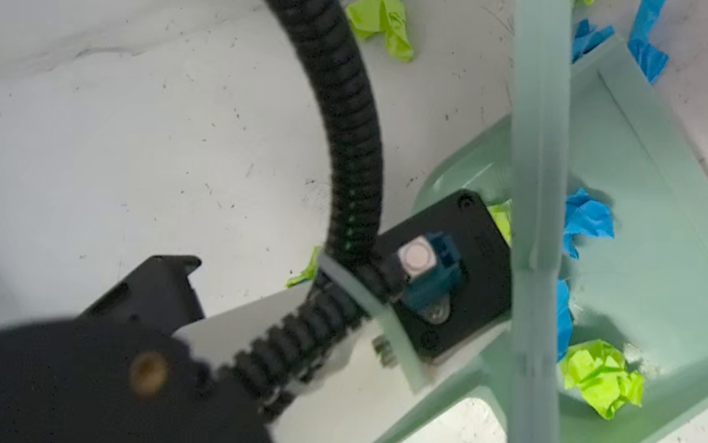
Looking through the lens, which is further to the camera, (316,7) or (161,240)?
(161,240)

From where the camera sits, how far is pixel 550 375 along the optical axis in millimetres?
85

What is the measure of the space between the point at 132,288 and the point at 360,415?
0.080 metres

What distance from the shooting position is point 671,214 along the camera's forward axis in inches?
9.06

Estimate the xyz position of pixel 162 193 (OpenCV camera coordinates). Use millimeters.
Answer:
(-103, -17, 380)

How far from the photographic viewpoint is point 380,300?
0.390ft

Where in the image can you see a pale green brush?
(540, 112)

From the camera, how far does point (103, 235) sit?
1.321ft

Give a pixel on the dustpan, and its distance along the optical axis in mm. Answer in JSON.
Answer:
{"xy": [671, 245], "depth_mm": 231}

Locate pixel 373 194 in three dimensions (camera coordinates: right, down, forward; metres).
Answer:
(0.005, -0.005, 0.117)

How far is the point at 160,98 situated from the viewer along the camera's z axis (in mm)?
380

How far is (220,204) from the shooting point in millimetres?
359

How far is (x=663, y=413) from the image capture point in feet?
0.771

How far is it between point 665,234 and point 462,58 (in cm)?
12.9

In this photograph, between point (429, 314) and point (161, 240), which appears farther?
point (161, 240)

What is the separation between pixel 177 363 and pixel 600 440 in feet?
0.750

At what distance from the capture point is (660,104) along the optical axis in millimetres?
230

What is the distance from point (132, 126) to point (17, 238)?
10.8cm
